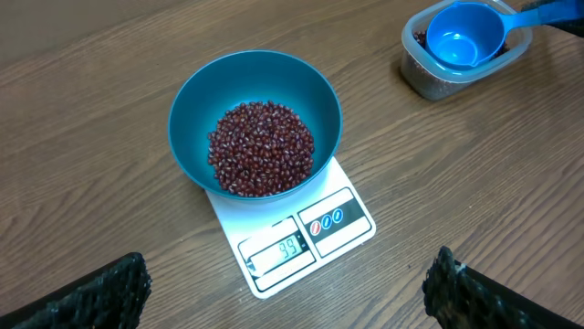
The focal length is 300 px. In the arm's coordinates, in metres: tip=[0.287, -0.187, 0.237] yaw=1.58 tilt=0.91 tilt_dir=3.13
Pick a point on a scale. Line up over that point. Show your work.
Scale: at (338, 219)
Going straight down, the gripper lands at: (286, 297)
Offset right in the image ≈ 0.057 m
Offset up in the image ≈ 0.079 m
Image right, in the arm's axes = (cos(yaw), sin(yaw)) = (cos(1.58), sin(1.58)) = (-0.009, 1.000)
Image up, in the arm's axes = (-sin(yaw), cos(yaw)) = (-1.000, -0.009)
Move = offset right × image right + offset up × image up = 0.057 × (-0.009, 1.000) + 0.079 × (-1.000, -0.009) = (-0.080, 0.056) m
Target = tip + move = (0.287, -0.187) + (-0.080, 0.056) = (0.207, -0.131) m
Length of the move = √((-0.080)² + 0.056²) = 0.098 m
Already lined up (within 0.02 m)? 0.098 ≥ 0.02, so no
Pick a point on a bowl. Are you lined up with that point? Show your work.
Bowl: at (197, 100)
Going straight down, the gripper lands at: (286, 297)
Offset right in the image ≈ -0.100 m
Offset up in the image ≈ 0.192 m
Image right, in the arm's axes = (cos(yaw), sin(yaw)) = (cos(1.58), sin(1.58)) = (-0.009, 1.000)
Image up, in the arm's axes = (-sin(yaw), cos(yaw)) = (-1.000, -0.009)
Move = offset right × image right + offset up × image up = -0.100 × (-0.009, 1.000) + 0.192 × (-1.000, -0.009) = (-0.191, -0.102) m
Target = tip + move = (0.287, -0.187) + (-0.191, -0.102) = (0.096, -0.289) m
Length of the move = √((-0.191)² + (-0.102)²) = 0.217 m
Lined up (within 0.02 m)? 0.217 ≥ 0.02, so no
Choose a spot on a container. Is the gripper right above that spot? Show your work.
Container: at (420, 78)
Going straight down, the gripper lands at: (286, 297)
Offset right in the image ≈ 0.176 m
Offset up in the image ≈ 0.268 m
Image right, in the arm's axes = (cos(yaw), sin(yaw)) = (cos(1.58), sin(1.58)) = (-0.009, 1.000)
Image up, in the arm's axes = (-sin(yaw), cos(yaw)) = (-1.000, -0.009)
Move = offset right × image right + offset up × image up = 0.176 × (-0.009, 1.000) + 0.268 × (-1.000, -0.009) = (-0.270, 0.174) m
Target = tip + move = (0.287, -0.187) + (-0.270, 0.174) = (0.017, -0.013) m
Length of the move = √((-0.270)² + 0.174²) = 0.321 m
Lined up (within 0.02 m)? 0.321 ≥ 0.02, so no
